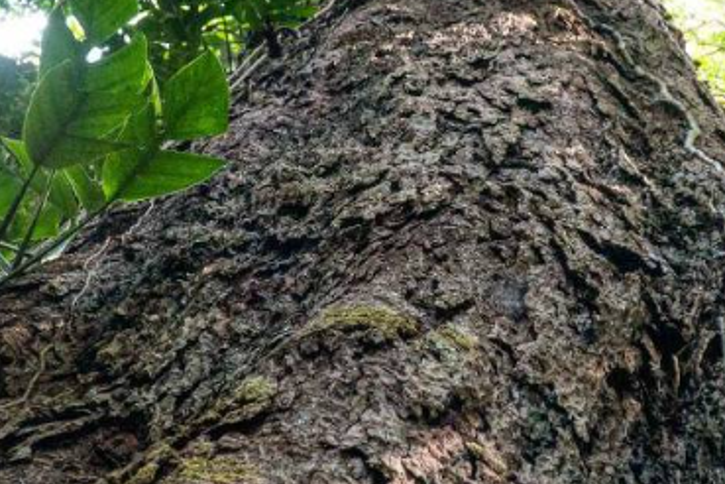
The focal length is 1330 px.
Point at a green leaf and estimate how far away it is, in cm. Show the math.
Pixel: (85, 107)
Edges: (30, 158), (146, 50)
Apparent size = sqrt((146 - 30)**2 + (158 - 50)**2) = 158 px
Real size ~ 19.7 cm
Distance = focal length * real size / apparent size = 1330 * 19.7 / 158 = 165.8 cm
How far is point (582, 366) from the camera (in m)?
1.677
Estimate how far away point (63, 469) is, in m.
1.544
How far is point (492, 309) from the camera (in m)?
1.701
